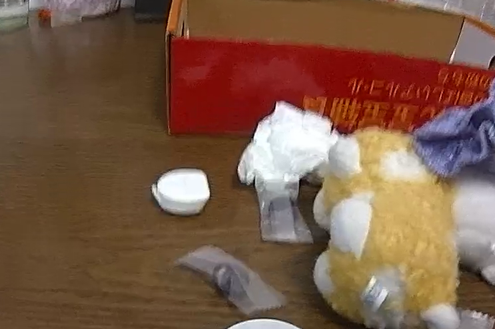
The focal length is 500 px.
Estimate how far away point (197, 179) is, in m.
0.266
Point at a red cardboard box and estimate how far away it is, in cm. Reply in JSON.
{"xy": [358, 60], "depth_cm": 31.2}
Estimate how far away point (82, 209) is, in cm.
25.4
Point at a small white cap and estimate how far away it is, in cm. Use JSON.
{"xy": [180, 193], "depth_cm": 25.6}
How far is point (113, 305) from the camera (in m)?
0.203
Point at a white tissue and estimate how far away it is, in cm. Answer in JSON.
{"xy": [291, 144], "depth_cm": 28.0}
